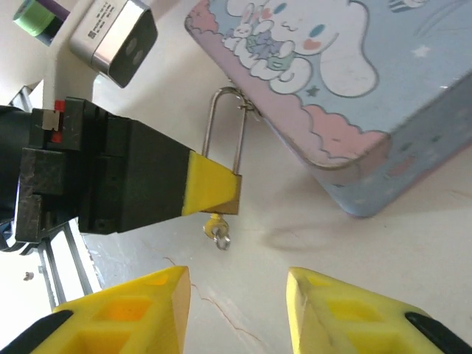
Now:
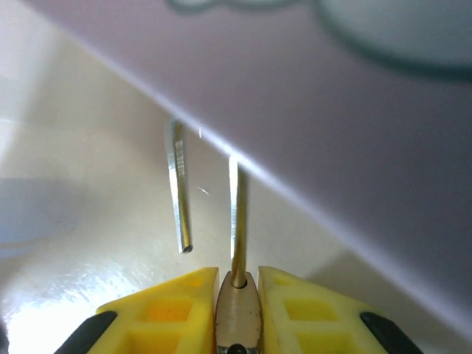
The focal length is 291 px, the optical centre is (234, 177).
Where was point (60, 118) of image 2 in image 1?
[169, 96]
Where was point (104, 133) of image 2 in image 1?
[195, 109]
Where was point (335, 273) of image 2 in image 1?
[286, 188]
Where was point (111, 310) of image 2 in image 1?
on the gripper
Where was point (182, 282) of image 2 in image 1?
on the gripper
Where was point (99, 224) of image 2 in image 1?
hidden
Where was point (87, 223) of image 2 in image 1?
hidden
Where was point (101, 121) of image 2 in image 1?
[195, 103]
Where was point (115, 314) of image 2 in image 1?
on the gripper
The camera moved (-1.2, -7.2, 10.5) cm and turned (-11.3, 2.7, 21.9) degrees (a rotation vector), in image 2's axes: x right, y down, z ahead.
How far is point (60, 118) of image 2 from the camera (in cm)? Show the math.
In image 1: (169, 96)
Lens distortion: small
With the camera's turn undone = (169, 96) rotated by (11.3, -2.7, -21.9) degrees = (110, 66)
Shift in y = 66 - 118 = -52 px
Pixels from centre = 66 - 177 = -111 px
Depth = (focal length * move down - pixels from centre * move ahead) / shift = (291 * (-7.2) - (-111) * 10.5) / (-52) = (-2095.2 - (-1165.5)) / (-52) = -929.7 / (-52) = 17.9 cm
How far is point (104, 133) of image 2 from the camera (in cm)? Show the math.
In image 1: (195, 109)
Lens distortion: small
With the camera's turn undone = (195, 109) rotated by (11.3, -2.7, -21.9) degrees = (143, 69)
Shift in y = 69 - 133 = -64 px
Pixels from centre = 69 - 177 = -108 px
Depth = (focal length * move down - pixels from centre * move ahead) / shift = (291 * (-7.2) - (-108) * 10.5) / (-64) = (-2095.2 - (-1134)) / (-64) = -961.2 / (-64) = 15.0 cm
